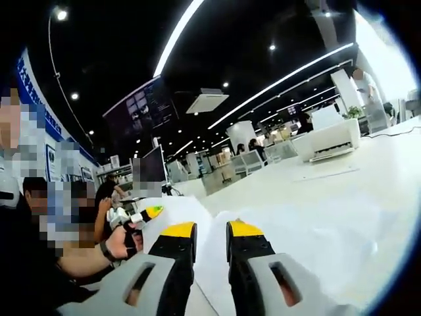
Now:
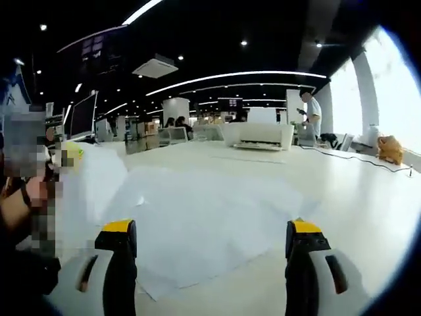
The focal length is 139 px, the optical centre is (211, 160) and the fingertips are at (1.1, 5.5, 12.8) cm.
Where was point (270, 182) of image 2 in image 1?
[351, 200]
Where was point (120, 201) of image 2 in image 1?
[211, 253]
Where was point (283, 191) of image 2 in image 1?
[363, 208]
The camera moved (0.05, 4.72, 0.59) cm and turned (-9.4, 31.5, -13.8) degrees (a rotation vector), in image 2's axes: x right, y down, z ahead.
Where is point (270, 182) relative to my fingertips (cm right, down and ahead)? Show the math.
Match in image 1: (351, 200)
Lens distortion: too large to triangulate
Estimated depth ≈ 29.3 cm
Right of the camera ≈ 13.4 cm
Down from the camera ≈ 5.2 cm
Offset = (right, down, depth) - fingertips = (13.4, 5.2, 29.3) - (1.1, 5.5, 12.8) = (12.3, -0.3, 16.5) cm
Would the fingertips close on that exact spot? no
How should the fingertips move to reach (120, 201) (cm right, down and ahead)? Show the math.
Match in image 1: (211, 253)
Lens distortion: too large to triangulate
Estimated depth ≈ 20.8 cm
Right of the camera ≈ -16.6 cm
Down from the camera ≈ 7.6 cm
Offset = (right, down, depth) - fingertips = (-16.6, 7.6, 20.8) - (1.1, 5.5, 12.8) = (-17.7, 2.1, 8.0) cm
Would the fingertips close on that exact spot? no
